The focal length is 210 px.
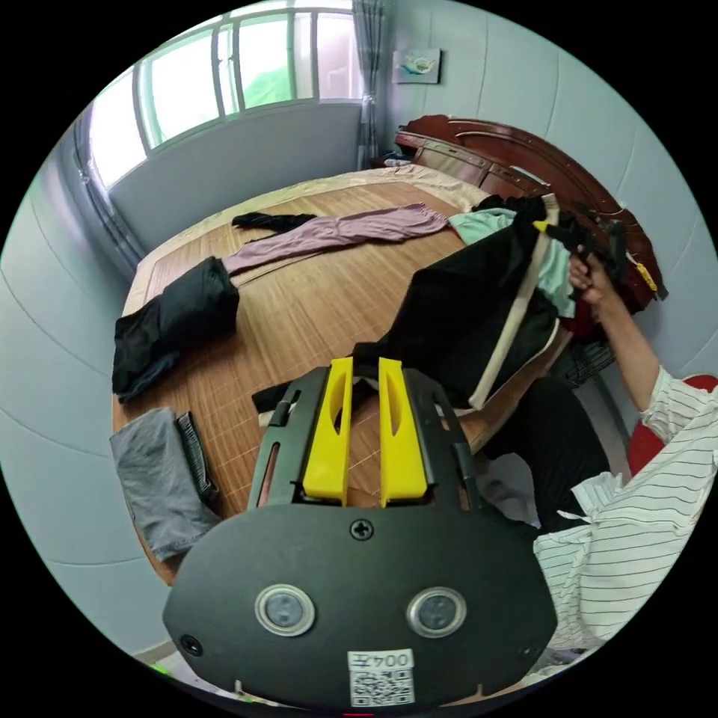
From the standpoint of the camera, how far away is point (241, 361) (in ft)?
1.78

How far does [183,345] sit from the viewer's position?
0.52m

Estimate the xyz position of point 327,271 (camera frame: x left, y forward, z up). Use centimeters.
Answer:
(11.7, 70.6, 33.6)

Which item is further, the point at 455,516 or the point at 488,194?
the point at 488,194

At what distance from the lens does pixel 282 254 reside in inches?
28.64

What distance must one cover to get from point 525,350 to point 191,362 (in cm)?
102.8

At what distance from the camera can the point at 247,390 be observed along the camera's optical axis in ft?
1.66

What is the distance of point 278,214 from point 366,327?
3.063 feet

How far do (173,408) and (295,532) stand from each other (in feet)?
2.27

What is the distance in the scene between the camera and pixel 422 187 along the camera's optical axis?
47.37 inches

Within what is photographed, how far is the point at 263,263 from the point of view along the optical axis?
0.72 m

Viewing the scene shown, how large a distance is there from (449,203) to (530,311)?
0.99 meters

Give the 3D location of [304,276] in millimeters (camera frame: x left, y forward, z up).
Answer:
(197, 693, 314)

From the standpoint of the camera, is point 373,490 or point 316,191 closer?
point 373,490

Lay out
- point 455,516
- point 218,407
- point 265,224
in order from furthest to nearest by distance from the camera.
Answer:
1. point 265,224
2. point 218,407
3. point 455,516

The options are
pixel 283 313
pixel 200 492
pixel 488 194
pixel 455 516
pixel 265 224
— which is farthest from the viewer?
pixel 488 194

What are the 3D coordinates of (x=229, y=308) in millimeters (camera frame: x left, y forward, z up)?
(378, 526, 163)

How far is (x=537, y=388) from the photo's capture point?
0.53 metres

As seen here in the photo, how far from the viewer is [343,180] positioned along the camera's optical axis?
3.958ft

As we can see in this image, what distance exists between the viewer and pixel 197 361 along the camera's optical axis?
540 millimetres

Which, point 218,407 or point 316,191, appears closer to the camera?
point 218,407

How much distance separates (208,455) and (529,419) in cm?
91.6

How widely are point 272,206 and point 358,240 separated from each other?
0.73 metres
